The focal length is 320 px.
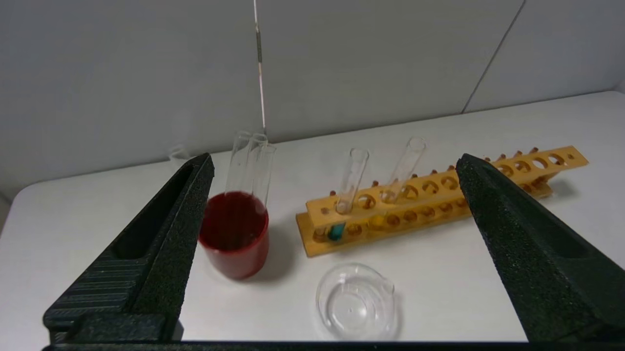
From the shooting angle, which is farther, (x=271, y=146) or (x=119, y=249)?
(x=271, y=146)

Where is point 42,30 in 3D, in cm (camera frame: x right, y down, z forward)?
(-28.9, -15.4, 33.8)

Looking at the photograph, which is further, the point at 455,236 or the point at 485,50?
the point at 485,50

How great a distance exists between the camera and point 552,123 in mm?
629

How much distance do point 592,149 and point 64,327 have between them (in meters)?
0.782

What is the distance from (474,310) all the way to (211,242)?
33.7 centimetres

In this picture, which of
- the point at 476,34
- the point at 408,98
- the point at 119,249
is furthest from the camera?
the point at 408,98

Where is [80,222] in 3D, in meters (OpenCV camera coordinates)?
(-0.327, 0.071, 0.446)

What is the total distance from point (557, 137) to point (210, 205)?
2.125ft

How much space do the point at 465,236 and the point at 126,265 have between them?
1.570ft

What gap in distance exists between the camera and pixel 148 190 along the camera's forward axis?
487 mm

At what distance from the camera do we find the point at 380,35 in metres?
0.461

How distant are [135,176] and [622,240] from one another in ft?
2.459

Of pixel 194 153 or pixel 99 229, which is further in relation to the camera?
pixel 194 153

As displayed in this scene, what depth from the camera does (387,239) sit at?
451mm

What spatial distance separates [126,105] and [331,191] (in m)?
0.310

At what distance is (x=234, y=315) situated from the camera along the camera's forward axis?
0.378 meters

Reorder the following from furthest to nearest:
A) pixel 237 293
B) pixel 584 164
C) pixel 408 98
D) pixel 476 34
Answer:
pixel 408 98, pixel 476 34, pixel 584 164, pixel 237 293

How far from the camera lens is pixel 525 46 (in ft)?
1.820

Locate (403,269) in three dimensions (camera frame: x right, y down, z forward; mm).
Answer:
(127, 130, 423)

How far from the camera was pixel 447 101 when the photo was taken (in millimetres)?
609

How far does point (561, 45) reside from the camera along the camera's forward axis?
577 millimetres

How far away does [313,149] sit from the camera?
21.89 inches
